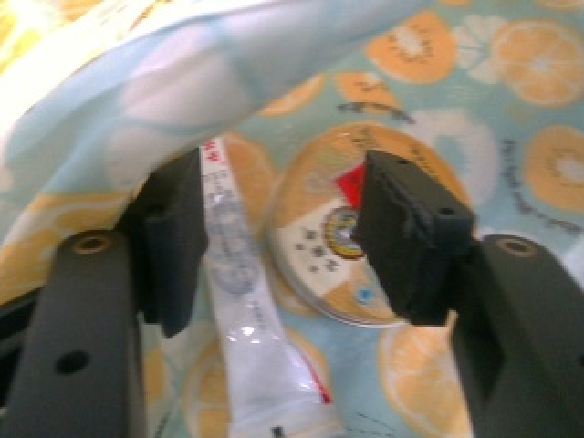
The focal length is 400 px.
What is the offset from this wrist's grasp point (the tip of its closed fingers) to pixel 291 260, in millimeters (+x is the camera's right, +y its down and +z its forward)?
(5, 18, 19)

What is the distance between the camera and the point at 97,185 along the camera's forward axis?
7.1 centimetres

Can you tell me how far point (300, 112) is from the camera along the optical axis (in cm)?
17.0

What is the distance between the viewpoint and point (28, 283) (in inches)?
3.06

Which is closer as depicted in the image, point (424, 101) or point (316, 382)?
point (316, 382)

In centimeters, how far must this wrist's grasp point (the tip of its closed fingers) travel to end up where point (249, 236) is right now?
2.8

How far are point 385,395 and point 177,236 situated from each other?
0.102 meters

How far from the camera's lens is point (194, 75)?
0.202ft

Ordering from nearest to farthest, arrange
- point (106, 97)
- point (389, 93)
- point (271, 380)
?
point (106, 97) < point (271, 380) < point (389, 93)

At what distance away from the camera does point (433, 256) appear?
0.271 feet

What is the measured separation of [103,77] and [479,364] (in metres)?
0.084

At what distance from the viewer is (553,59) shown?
20.4 centimetres

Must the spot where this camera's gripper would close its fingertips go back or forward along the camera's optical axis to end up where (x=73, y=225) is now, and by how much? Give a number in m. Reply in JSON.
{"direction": "back", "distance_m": 0.033}

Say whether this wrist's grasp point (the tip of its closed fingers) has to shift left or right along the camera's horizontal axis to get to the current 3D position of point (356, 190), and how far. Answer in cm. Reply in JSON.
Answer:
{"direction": "right", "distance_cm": 2.7}

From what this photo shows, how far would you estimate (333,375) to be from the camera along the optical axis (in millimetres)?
140

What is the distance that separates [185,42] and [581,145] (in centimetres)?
19.6

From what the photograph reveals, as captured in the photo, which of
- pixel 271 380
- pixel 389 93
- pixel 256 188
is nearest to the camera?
pixel 271 380

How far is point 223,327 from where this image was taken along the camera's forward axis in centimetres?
12.4

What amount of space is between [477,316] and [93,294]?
0.069 m

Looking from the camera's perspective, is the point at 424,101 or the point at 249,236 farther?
the point at 424,101

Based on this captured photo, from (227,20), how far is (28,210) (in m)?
0.051

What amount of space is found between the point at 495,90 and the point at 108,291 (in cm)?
19.4

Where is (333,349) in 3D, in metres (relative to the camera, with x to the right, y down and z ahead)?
(0.014, 0.046, 0.143)

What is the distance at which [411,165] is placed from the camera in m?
0.102

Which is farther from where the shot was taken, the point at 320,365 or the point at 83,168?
the point at 320,365

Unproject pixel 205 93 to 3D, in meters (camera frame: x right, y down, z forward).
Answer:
(-0.014, -0.020, 0.063)

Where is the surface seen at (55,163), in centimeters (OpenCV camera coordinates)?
(-4.3, -1.0, 6.8)
